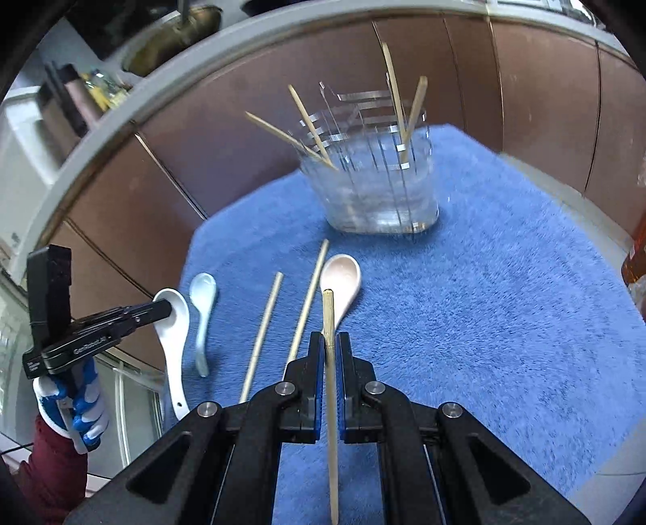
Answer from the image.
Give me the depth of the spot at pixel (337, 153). 8.7in
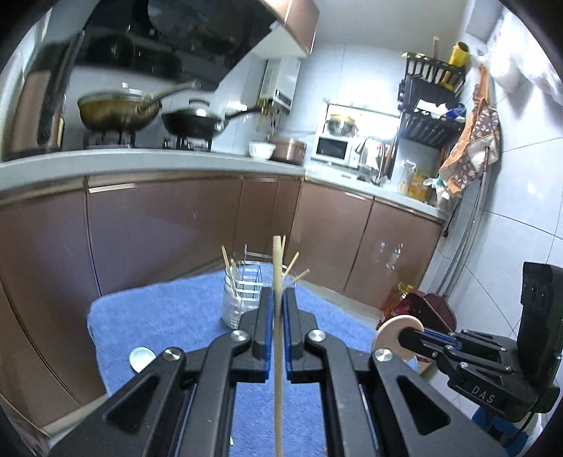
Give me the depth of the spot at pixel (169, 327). 15.5in
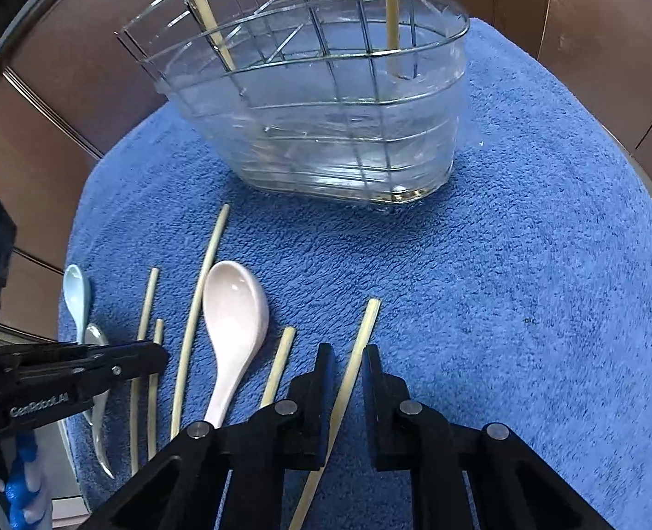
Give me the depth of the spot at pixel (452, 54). 2.6in
